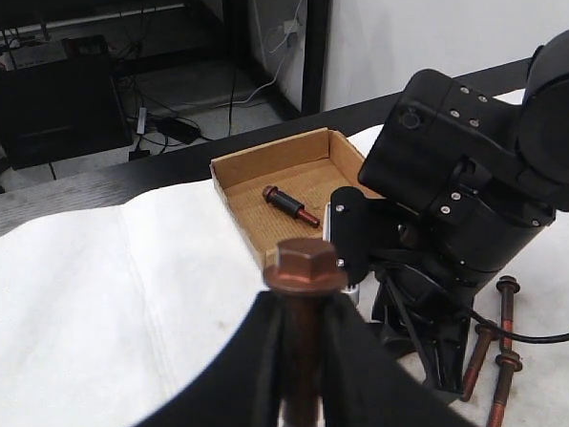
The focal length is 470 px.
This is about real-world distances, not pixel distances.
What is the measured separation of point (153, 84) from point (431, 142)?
1.955 meters

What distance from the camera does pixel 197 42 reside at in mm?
2193

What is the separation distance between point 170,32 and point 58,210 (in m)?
1.997

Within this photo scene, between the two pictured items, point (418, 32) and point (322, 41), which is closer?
point (418, 32)

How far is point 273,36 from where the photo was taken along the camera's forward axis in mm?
1741

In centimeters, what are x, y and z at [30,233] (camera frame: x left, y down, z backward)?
(26.0, 2.0, -49.3)

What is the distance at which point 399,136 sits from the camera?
252 mm

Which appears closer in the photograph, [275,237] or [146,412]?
[146,412]

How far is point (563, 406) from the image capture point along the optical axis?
1.198ft

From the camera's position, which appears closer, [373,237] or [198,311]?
[373,237]

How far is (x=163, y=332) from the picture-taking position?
0.411m

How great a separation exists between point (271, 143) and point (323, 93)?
3.576ft

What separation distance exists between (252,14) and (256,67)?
22.7 cm

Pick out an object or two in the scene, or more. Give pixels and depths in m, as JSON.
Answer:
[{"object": "bolt", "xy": [302, 266], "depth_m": 0.104}, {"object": "cardboard box", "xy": [274, 159], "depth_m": 0.555}]

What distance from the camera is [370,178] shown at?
0.270m

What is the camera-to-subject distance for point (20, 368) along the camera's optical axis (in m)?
0.388

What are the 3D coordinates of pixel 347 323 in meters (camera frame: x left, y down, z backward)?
(-0.013, 0.023, -0.099)

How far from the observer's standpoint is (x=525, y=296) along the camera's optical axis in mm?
438
